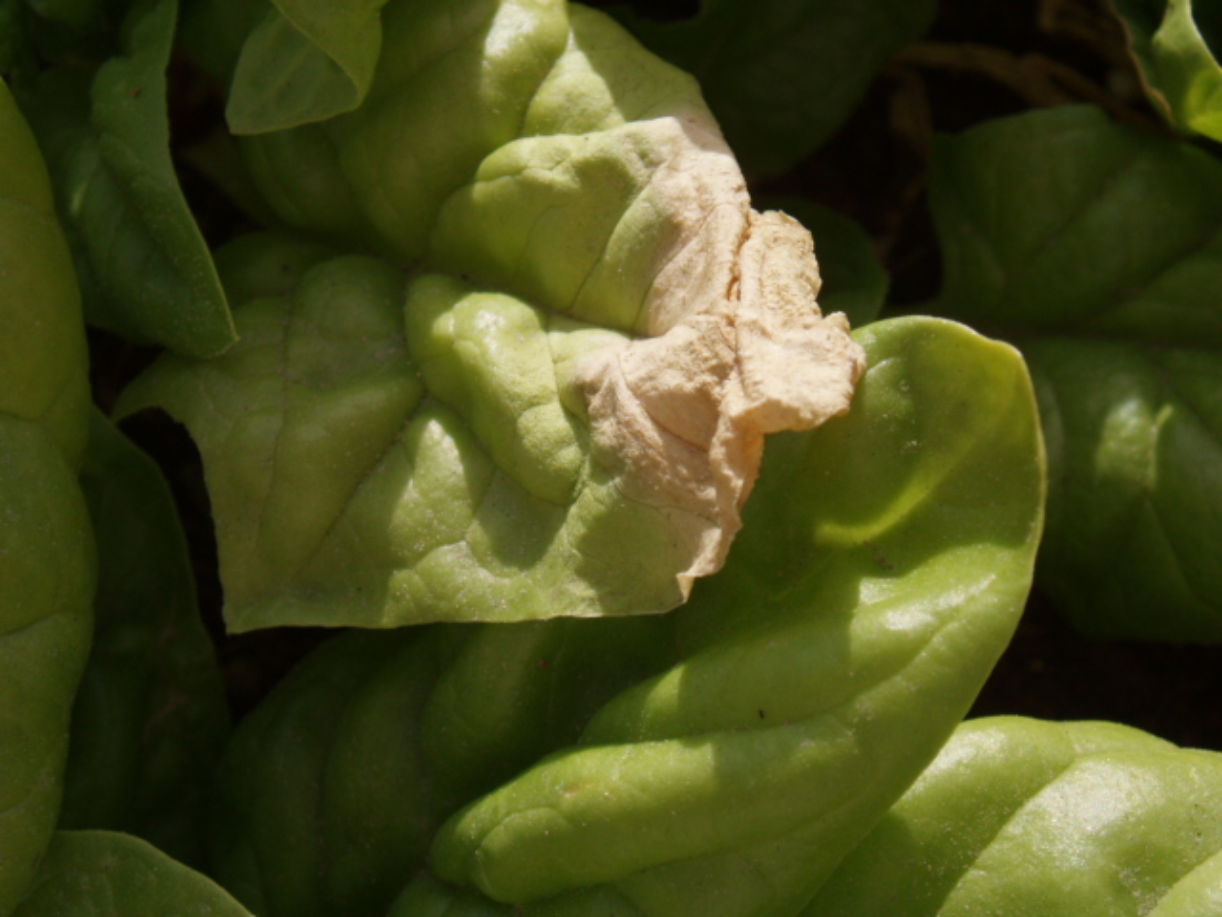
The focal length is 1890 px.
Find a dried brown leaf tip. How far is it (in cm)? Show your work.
Position in the image: (722, 390)
Endpoints: (646, 501), (810, 237)
Size in pixels = sqrt((810 - 646)^2 + (501 - 237)^2) = 311 px
Real size ≈ 3.8 cm
Depth = focal length * real size / size in pixels = 1890 * 3.8 / 311 = 23.1 cm
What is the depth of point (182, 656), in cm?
28.3
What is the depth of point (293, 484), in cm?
25.2
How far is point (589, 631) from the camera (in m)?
0.248
